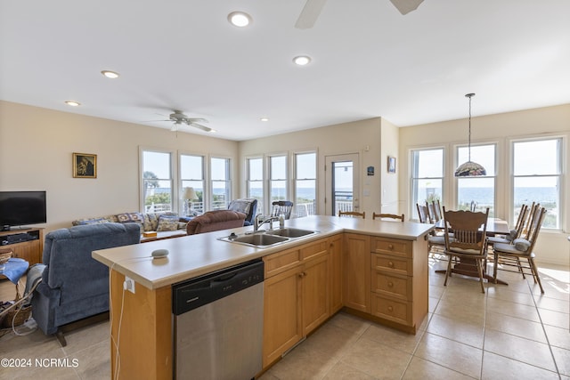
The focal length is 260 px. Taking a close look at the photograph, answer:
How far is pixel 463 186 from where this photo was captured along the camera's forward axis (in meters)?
5.31

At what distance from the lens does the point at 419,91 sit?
3.75 meters

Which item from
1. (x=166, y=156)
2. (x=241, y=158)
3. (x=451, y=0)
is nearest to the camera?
(x=451, y=0)

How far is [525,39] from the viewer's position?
2.43 meters

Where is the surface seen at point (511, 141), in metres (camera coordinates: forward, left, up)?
(4.80, -4.20, 0.91)

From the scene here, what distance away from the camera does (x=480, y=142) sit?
5062 millimetres

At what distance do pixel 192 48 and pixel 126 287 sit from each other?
2268 mm

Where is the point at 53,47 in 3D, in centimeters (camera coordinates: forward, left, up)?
(254, 227, 140)

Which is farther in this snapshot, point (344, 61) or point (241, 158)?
point (241, 158)

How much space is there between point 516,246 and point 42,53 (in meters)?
6.09

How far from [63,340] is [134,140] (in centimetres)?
422

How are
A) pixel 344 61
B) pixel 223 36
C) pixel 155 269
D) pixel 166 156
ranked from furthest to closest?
pixel 166 156 → pixel 344 61 → pixel 223 36 → pixel 155 269

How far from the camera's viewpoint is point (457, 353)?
215 cm

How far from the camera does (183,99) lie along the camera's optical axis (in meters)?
4.06

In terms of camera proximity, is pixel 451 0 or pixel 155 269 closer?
pixel 155 269

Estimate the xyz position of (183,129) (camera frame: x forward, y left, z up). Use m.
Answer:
(6.11, 2.40, 1.43)

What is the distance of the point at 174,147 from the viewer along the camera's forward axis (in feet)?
20.3

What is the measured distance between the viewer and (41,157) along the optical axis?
4.39m

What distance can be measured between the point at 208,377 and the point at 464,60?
3.72 m

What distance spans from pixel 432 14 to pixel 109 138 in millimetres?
5632

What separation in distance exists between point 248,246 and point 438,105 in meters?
4.22

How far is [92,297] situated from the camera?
249cm

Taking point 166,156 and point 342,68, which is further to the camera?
point 166,156
